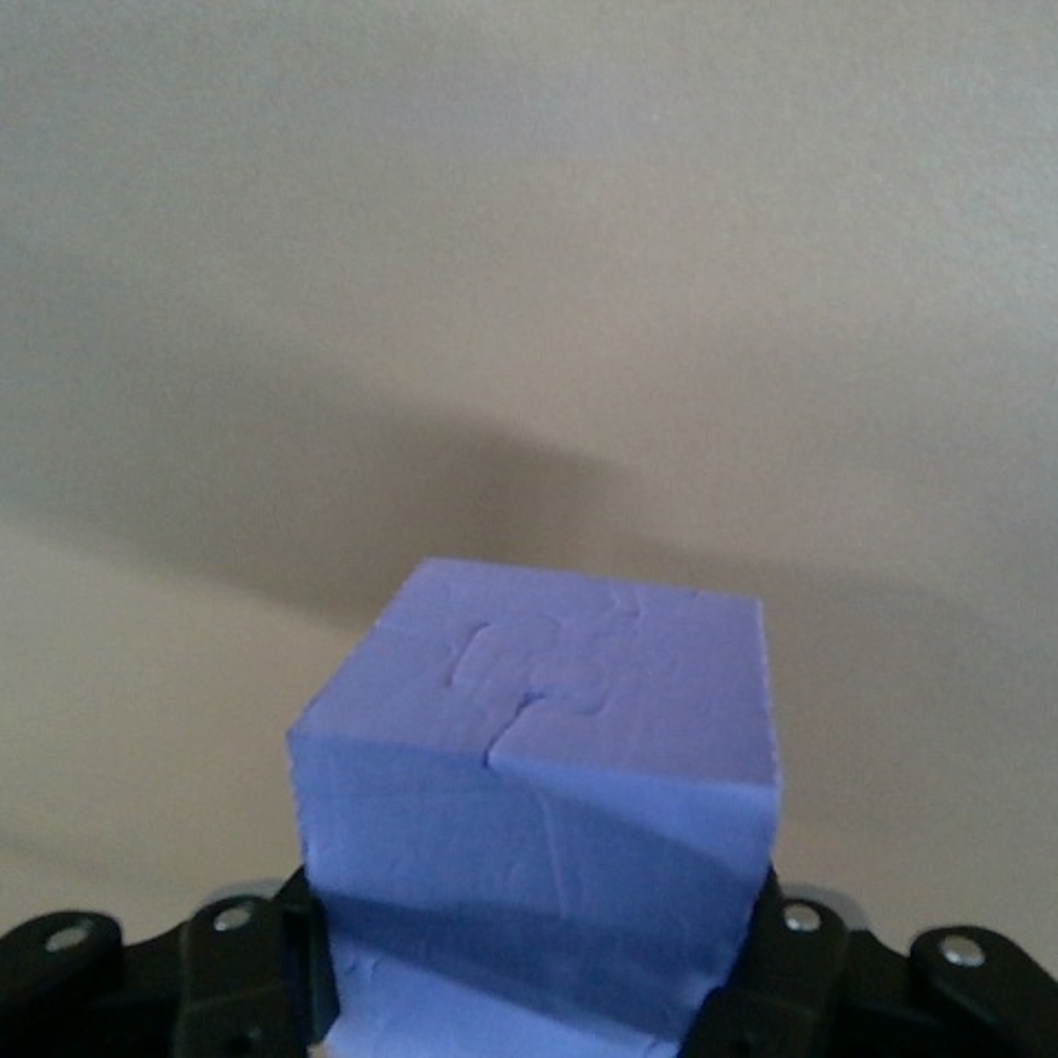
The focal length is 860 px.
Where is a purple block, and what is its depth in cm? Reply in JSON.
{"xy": [538, 776], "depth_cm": 10.1}
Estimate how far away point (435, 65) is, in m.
0.183
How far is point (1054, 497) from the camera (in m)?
0.211
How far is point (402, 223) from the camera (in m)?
0.198
